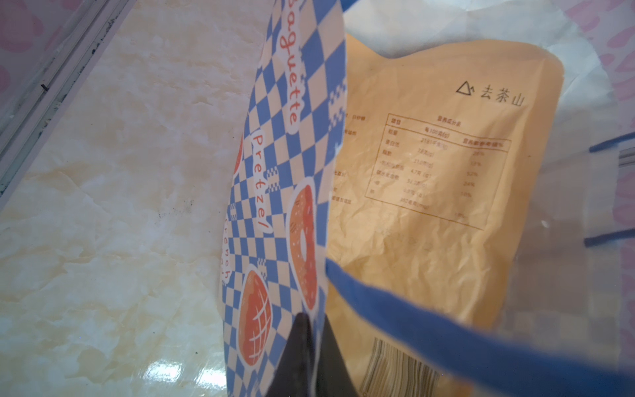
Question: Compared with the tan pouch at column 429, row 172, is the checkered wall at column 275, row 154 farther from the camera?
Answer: No.

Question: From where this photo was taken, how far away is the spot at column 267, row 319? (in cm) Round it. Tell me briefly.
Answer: 13 centimeters from the camera.

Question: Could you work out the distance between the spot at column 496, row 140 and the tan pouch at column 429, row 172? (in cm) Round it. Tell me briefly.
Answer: It's about 4 centimeters.

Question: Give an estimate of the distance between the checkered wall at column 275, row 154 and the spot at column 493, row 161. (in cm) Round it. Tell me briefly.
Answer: I get 14 centimeters.

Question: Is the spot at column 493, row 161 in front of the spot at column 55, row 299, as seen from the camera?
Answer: Yes.

